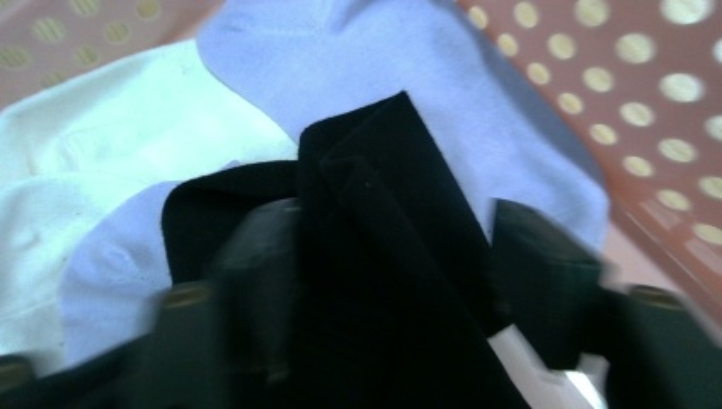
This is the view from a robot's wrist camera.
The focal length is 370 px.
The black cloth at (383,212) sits 9 cm from the camera.
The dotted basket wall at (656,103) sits 10 cm from the camera.
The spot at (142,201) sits 14 cm from the camera.
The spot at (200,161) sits 15 cm from the camera.
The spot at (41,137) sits 14 cm from the camera.
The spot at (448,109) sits 14 cm from the camera.
